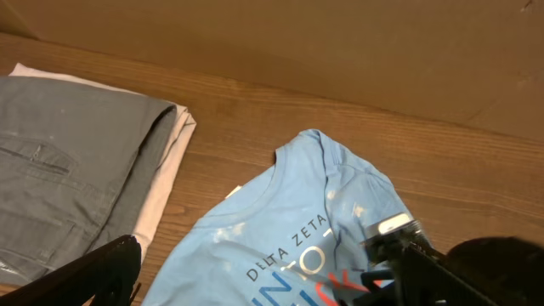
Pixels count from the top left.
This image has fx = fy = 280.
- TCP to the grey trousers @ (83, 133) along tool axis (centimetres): 26.4
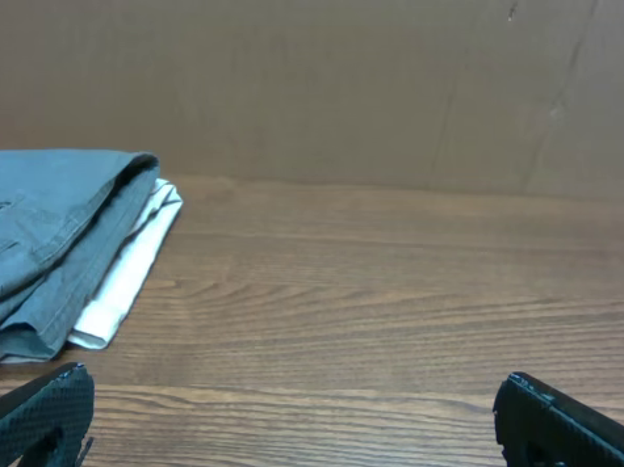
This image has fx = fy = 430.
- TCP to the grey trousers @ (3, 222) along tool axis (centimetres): 23.1
